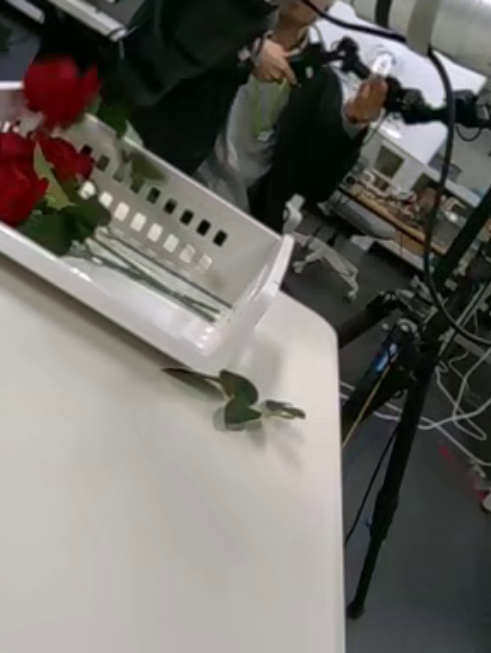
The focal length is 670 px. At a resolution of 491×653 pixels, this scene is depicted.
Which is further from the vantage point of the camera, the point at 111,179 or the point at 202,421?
the point at 111,179

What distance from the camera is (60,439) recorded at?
49.1 cm

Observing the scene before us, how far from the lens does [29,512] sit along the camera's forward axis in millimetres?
418

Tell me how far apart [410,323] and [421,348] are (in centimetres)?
6.1

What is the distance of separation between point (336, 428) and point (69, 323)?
0.318 m

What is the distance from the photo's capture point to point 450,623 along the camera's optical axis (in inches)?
76.68

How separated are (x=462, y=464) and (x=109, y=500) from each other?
2.787 m

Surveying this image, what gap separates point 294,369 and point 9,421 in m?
0.423

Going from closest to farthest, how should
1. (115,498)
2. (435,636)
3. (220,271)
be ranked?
(115,498), (220,271), (435,636)

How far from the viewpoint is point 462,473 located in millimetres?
2912

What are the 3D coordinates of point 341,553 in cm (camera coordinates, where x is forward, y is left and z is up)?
(55.6, -8.1, -19.2)

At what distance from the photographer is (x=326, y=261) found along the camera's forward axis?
14.711 ft

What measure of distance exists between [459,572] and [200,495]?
6.468 ft

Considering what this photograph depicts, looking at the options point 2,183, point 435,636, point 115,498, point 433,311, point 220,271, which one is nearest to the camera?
point 115,498

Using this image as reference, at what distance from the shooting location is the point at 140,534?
0.453 metres

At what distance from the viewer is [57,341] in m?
0.594

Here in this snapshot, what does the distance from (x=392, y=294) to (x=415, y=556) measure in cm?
118.1

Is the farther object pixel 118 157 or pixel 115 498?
pixel 118 157

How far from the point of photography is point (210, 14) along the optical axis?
0.583 metres

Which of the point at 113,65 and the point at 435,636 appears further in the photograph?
the point at 435,636

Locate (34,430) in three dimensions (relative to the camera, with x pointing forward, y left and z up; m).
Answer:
(0.483, 0.152, -0.076)

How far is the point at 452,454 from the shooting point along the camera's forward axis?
301.9 cm

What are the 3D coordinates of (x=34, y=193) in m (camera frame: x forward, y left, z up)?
(0.676, 0.210, 0.133)
